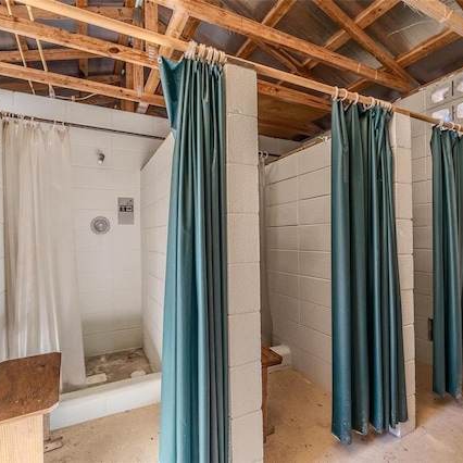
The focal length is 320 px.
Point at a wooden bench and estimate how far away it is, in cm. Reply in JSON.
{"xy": [265, 365], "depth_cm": 150.4}
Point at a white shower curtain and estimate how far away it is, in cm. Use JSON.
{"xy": [40, 248], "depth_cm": 197.2}
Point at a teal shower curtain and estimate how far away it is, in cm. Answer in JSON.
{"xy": [364, 274], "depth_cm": 152.2}
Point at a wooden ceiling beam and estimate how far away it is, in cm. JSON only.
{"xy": [59, 79], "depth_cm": 198.6}
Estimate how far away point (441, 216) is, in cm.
184.3
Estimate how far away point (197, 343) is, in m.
1.239
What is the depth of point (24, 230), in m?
1.920
